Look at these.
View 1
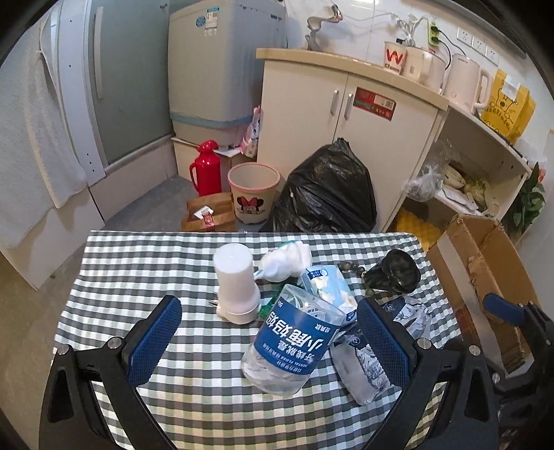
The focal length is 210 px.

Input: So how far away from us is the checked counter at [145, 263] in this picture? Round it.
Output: Approximately 25 centimeters
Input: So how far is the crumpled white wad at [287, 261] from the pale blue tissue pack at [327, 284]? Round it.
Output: Approximately 5 centimeters
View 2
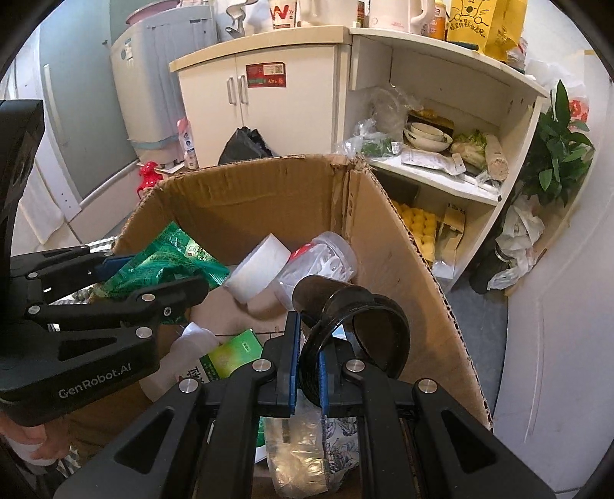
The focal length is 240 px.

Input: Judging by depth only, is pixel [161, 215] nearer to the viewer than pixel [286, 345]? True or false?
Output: False
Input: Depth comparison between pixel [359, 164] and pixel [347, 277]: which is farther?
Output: Pixel [347, 277]
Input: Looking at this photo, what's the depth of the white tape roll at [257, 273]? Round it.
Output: Approximately 22 centimeters
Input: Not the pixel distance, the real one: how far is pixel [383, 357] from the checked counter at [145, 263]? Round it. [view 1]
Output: Approximately 28 centimeters
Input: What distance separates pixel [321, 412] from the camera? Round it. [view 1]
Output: Approximately 16 centimeters
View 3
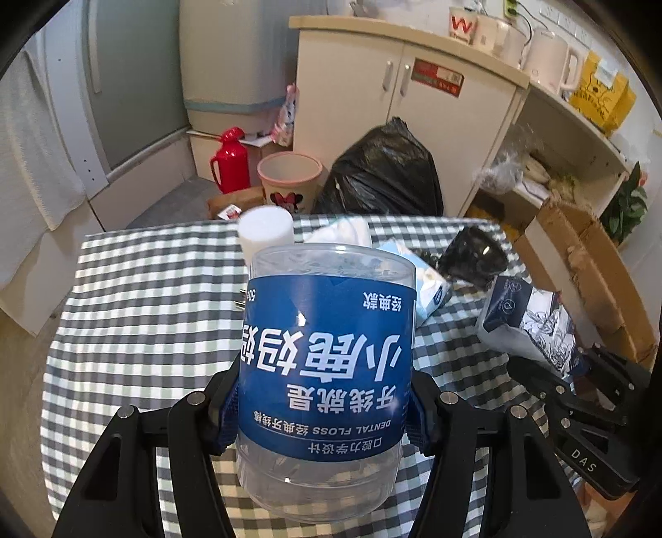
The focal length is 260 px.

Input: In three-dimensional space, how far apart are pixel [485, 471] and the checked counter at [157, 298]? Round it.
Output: Approximately 33 centimeters
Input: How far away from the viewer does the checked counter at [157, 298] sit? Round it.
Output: Approximately 20 centimeters
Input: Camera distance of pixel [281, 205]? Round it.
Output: Approximately 88 centimeters
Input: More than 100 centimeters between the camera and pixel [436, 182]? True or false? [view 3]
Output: False
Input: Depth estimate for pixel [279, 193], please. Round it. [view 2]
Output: Approximately 24 centimeters
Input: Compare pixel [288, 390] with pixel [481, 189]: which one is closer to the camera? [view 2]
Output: Pixel [288, 390]
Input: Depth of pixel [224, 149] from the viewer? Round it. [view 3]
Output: Approximately 78 centimeters
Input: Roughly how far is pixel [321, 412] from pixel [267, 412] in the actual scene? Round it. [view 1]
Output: Approximately 6 centimeters
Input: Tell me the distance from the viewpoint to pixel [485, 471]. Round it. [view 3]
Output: Approximately 14 centimeters
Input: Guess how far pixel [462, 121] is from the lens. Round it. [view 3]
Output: Approximately 54 centimeters
